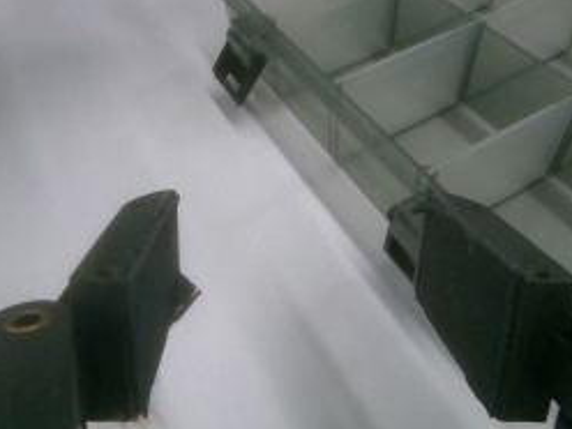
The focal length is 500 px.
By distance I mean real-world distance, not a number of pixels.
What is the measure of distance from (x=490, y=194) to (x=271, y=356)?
0.093 m

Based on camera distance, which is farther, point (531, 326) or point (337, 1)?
point (337, 1)

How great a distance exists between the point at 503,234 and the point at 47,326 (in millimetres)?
68

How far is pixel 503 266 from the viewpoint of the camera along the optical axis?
7.3 cm

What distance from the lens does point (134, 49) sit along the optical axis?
263 mm

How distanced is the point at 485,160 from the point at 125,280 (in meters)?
0.124

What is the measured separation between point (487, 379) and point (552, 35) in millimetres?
191

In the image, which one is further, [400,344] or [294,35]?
[294,35]

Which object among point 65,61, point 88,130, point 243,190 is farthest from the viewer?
point 65,61

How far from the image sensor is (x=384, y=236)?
18.5 centimetres

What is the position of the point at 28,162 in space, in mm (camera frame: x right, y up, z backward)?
(-117, 23, -220)

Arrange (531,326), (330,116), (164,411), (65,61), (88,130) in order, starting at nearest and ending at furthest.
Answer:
(531,326)
(164,411)
(330,116)
(88,130)
(65,61)

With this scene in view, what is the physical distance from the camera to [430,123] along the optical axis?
21.3cm

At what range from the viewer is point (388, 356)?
160 mm

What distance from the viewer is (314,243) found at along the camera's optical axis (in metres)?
0.185

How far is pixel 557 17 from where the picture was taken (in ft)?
0.682

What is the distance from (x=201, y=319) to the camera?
171mm

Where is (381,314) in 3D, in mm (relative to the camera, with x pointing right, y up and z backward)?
(31, -33, -168)

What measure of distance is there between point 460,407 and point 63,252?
148 millimetres

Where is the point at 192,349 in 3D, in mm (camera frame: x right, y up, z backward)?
(-31, -44, -166)

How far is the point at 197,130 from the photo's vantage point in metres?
0.224

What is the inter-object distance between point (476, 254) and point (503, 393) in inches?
0.78

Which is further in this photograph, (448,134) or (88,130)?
(88,130)
